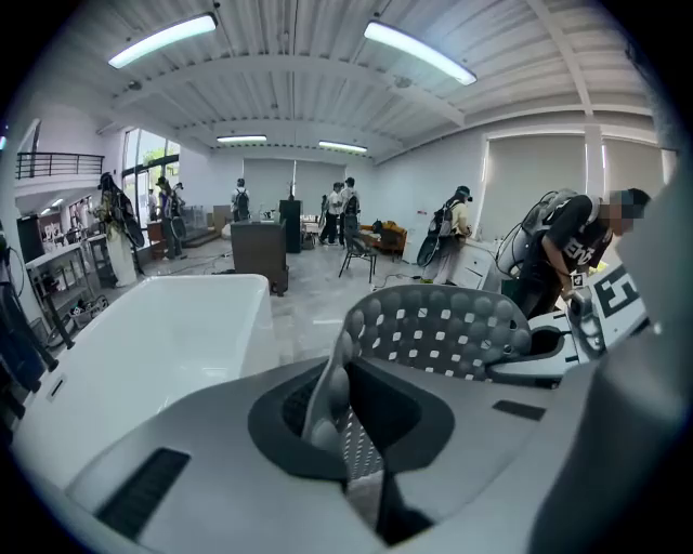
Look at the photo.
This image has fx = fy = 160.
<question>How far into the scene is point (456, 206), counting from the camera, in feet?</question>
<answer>Close to 5.4 ft.</answer>
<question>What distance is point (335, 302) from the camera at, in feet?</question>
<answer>Maybe 5.4 ft.</answer>
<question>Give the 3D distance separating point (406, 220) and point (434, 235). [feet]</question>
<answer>Estimated: 6.1 ft.</answer>
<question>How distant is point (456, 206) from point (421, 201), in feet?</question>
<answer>~5.4 ft</answer>
